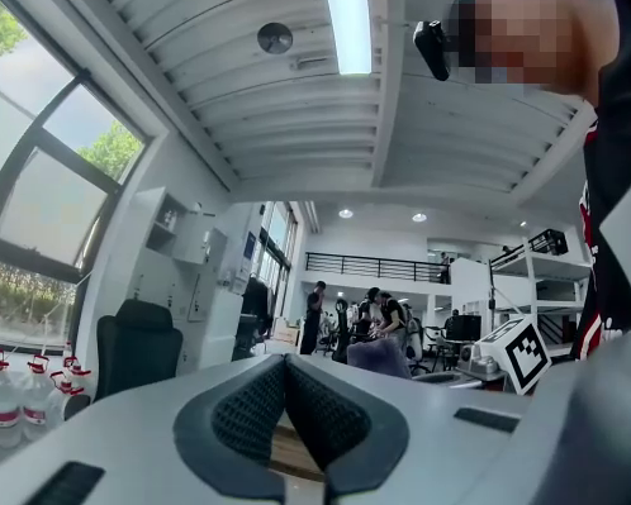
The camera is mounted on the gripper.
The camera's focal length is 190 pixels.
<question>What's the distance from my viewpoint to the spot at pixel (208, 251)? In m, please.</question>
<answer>It's 1.61 meters away.</answer>
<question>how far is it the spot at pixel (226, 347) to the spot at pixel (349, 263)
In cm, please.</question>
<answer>I get 475 centimeters.</answer>
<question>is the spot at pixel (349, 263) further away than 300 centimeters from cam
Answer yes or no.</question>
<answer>Yes.</answer>
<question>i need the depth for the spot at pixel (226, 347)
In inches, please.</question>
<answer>It's about 73 inches away.</answer>
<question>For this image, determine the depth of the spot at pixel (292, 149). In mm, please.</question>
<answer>2107 millimeters, roughly.</answer>
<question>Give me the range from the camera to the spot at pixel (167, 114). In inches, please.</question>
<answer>51 inches.</answer>
